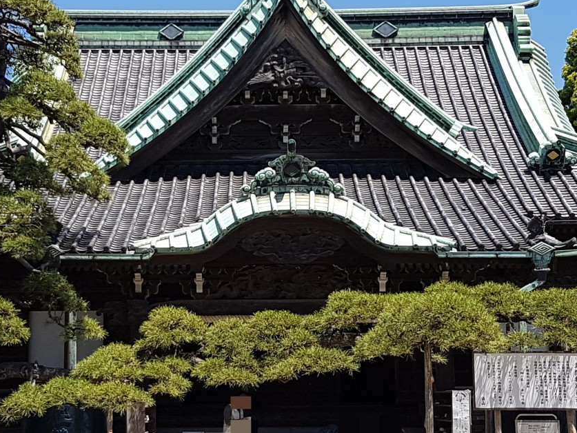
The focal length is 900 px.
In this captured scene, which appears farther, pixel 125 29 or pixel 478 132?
pixel 125 29

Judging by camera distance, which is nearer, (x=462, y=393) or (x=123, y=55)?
(x=462, y=393)

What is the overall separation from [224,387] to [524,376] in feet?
22.5

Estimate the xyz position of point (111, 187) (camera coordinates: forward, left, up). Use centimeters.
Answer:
(1573, 311, 51)

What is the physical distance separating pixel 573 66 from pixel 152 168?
19.8 metres

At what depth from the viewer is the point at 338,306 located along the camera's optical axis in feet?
37.1

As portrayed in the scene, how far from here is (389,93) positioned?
607 inches

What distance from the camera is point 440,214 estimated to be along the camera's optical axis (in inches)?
566

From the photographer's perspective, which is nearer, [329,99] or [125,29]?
[329,99]

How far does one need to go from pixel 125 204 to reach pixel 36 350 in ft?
9.36

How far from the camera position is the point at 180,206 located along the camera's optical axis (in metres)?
14.9

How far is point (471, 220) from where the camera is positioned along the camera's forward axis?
1408cm

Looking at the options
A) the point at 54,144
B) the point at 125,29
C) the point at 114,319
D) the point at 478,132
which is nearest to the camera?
the point at 54,144

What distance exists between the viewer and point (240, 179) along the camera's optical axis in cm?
1569

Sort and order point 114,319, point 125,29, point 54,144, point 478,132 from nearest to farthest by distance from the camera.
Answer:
point 54,144
point 114,319
point 478,132
point 125,29

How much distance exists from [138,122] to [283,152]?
2.62m

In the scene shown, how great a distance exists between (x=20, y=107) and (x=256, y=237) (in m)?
3.84

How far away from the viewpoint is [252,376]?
1119 centimetres

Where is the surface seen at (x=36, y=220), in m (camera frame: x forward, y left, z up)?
(11.98, 3.38, -0.05)

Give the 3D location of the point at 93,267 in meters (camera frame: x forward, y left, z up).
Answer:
(13.01, 2.85, -0.74)

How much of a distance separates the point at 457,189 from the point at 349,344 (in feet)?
14.9

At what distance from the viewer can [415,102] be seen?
1603 centimetres

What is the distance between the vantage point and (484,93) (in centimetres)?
1924
